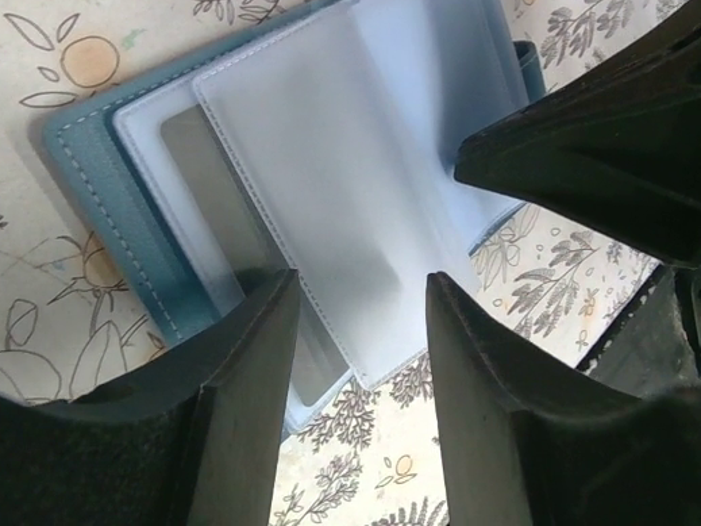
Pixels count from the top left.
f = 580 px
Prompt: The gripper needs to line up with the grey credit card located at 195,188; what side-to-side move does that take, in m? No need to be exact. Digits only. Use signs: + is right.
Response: -0.04

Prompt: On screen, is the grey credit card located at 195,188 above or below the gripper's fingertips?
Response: above

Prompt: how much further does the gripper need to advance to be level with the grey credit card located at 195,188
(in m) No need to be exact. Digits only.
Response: 0.01

